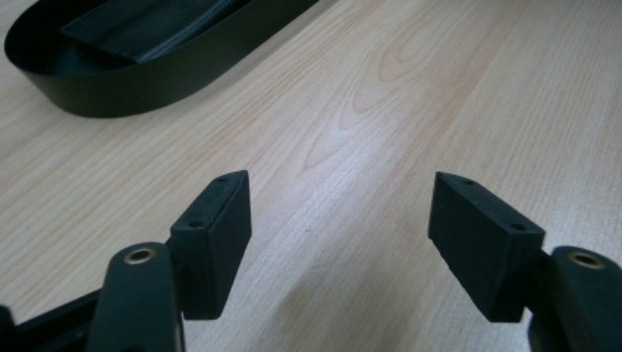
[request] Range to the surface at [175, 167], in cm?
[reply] 16.6
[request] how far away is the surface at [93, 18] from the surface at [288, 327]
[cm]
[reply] 24.8
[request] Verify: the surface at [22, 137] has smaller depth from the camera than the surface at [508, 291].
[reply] No
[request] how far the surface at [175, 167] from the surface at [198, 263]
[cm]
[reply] 10.9
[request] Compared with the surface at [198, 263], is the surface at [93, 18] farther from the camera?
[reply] Yes
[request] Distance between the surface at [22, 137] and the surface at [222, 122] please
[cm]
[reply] 12.5
